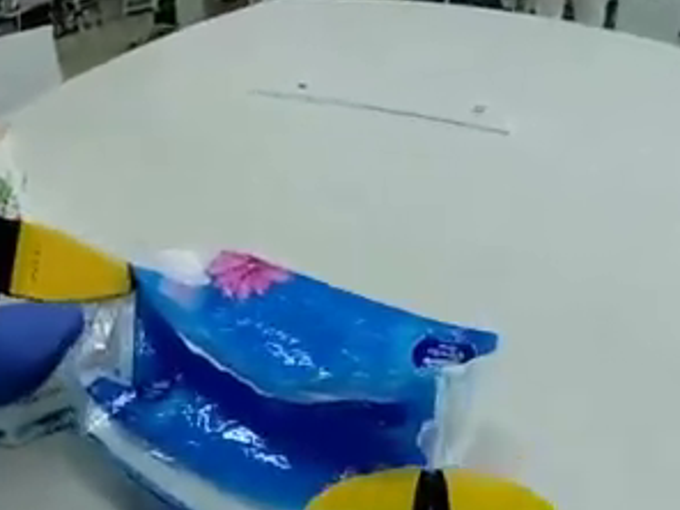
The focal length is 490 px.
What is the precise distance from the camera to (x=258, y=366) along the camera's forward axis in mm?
152

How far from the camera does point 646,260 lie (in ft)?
0.823

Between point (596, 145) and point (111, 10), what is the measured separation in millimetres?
5464

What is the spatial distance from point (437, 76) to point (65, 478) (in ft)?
1.685

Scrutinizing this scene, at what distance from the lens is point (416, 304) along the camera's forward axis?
0.800 ft

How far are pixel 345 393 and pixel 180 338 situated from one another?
2.42 inches

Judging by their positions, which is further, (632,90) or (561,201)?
(632,90)

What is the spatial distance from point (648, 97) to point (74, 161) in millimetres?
637

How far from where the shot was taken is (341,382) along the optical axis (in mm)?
144

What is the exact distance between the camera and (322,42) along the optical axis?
674 mm

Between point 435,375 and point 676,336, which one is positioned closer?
point 435,375

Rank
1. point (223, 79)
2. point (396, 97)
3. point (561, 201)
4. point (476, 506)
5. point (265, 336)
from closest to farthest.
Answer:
point (476, 506) < point (265, 336) < point (561, 201) < point (396, 97) < point (223, 79)

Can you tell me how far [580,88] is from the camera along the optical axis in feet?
1.593

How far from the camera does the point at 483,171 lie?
0.346 meters

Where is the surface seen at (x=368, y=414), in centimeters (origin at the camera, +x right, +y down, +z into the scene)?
(0.7, 4.7, 13.7)

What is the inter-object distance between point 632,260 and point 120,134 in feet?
1.593

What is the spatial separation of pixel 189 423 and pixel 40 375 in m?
0.126

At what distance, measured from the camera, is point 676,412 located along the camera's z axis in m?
0.171

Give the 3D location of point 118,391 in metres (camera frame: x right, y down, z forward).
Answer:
(-0.082, 0.049, 0.160)

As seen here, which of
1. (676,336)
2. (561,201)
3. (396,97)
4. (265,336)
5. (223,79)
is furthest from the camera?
(223,79)

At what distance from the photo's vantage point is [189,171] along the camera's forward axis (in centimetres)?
38.5

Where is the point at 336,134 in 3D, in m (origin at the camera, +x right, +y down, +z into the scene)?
(-0.005, -0.104, 0.413)
